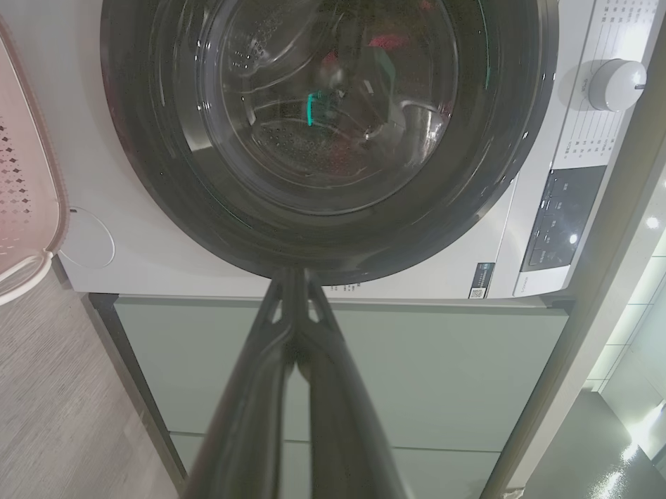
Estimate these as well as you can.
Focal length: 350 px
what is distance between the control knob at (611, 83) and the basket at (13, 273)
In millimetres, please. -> Roughly 711 millimetres in a straight line.
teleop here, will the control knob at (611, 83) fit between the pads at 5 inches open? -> Yes
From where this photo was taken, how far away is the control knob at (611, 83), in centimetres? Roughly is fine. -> The camera is 38 centimetres from the control knob at (611, 83).
